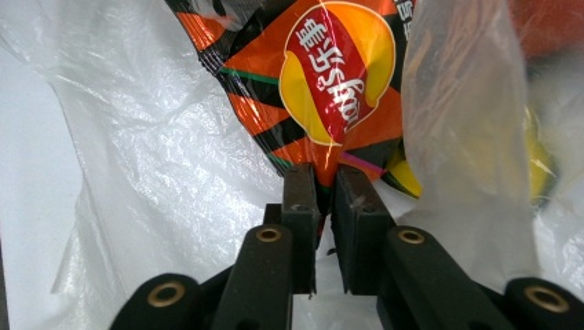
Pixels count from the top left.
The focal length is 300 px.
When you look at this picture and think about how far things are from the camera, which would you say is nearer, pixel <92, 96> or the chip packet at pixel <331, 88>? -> the chip packet at pixel <331, 88>
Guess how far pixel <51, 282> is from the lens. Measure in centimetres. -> 12.7 centimetres
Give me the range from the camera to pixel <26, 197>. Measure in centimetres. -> 13.7 centimetres
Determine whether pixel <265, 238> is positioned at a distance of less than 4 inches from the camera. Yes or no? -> yes
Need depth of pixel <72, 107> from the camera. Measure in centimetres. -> 15.1 centimetres
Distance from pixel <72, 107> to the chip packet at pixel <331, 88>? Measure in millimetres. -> 140 millimetres
